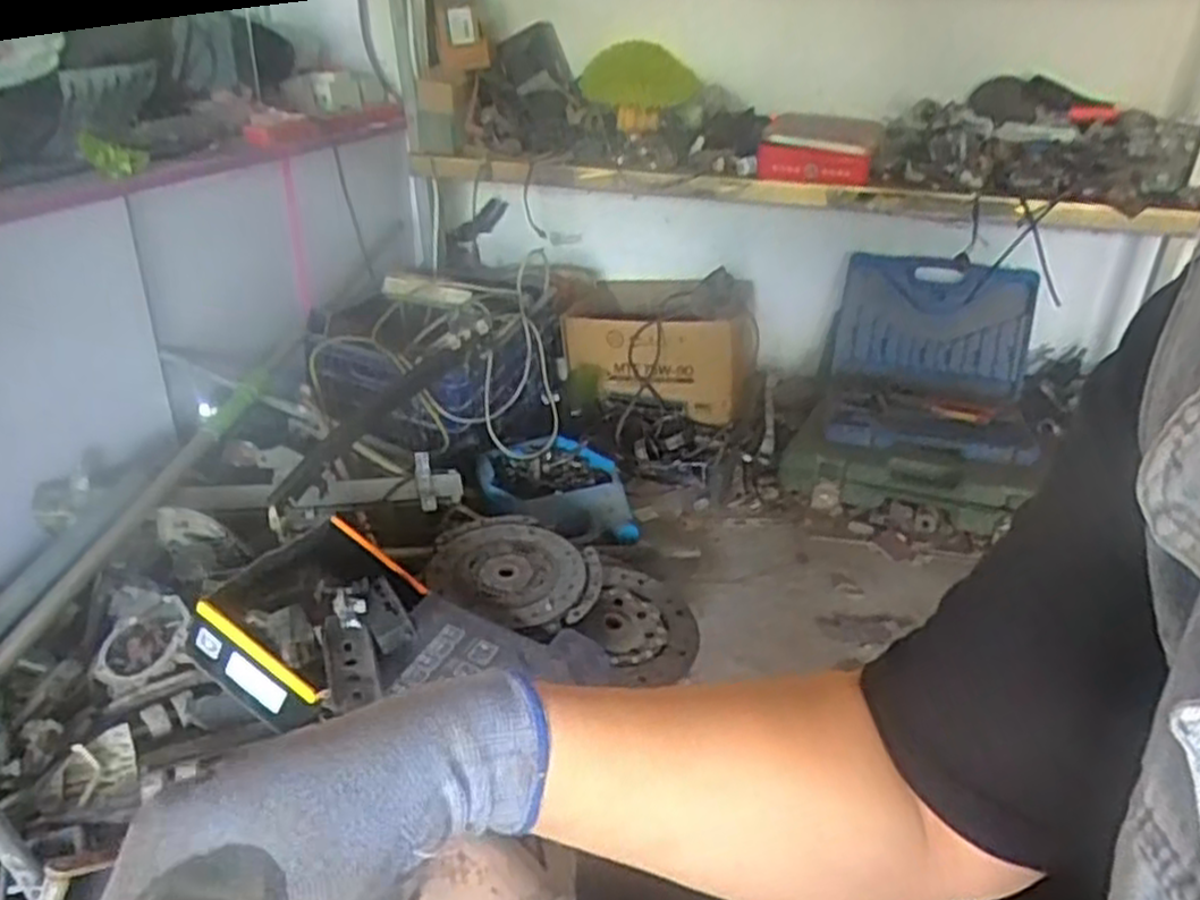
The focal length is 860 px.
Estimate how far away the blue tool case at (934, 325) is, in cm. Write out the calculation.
Endpoints: (836, 315), (1030, 340)
True size ≈ 41.5 cm
Apparent size = sqrt((1030 - 836)^2 + (340 - 315)^2) = 196 px
Depth = focal length * true size / apparent size = 860 * 41.5 / 196 = 182.1 cm
